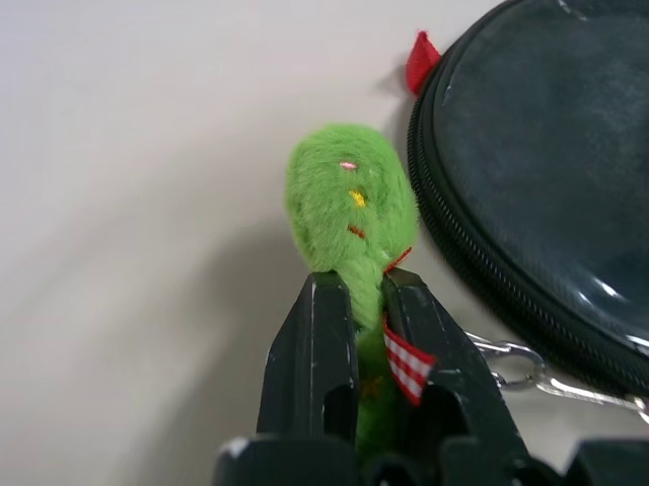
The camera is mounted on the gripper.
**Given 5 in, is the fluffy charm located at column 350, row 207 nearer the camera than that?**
yes

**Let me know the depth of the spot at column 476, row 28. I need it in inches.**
about 6.2 in

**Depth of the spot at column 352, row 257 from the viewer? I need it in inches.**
about 3.5 in

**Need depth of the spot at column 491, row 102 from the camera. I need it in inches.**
about 5.7 in

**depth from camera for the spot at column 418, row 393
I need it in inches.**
about 2.5 in

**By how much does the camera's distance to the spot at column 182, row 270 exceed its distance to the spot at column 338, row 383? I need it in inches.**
about 2.8 in

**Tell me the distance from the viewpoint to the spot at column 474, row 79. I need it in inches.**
about 5.9 in

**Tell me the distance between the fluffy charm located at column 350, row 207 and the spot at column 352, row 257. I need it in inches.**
about 0.5 in

